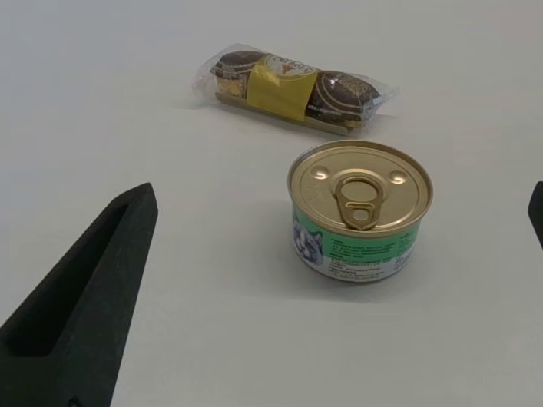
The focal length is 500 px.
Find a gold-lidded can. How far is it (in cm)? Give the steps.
Location: (361, 192)
Edge pixels: (324, 274), (377, 144)
Apparent span = sqrt((377 - 324)**2 + (274 - 144)**2) = 140 px
Physical span ~ 7.6 cm
Depth = focal length * physical span / apparent span = 500 * 7.6 / 140 = 27.1 cm
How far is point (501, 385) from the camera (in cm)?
22.9
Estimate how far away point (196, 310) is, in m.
0.259
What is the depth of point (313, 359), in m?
0.239
